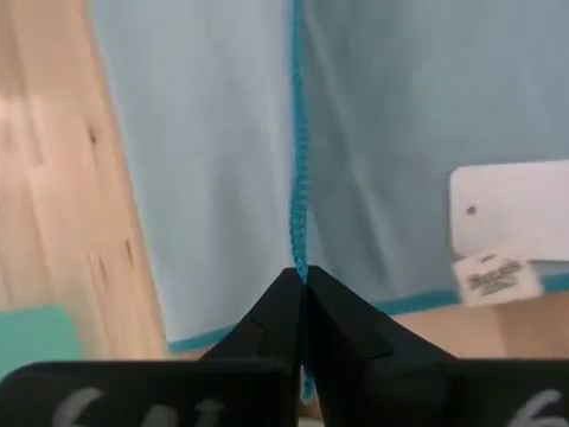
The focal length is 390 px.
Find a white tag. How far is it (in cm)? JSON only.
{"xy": [499, 279], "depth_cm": 14.6}
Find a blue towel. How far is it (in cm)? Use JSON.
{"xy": [454, 83], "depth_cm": 14.9}
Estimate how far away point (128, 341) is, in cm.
23.7
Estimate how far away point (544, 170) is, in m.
0.14
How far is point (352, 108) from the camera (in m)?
0.17
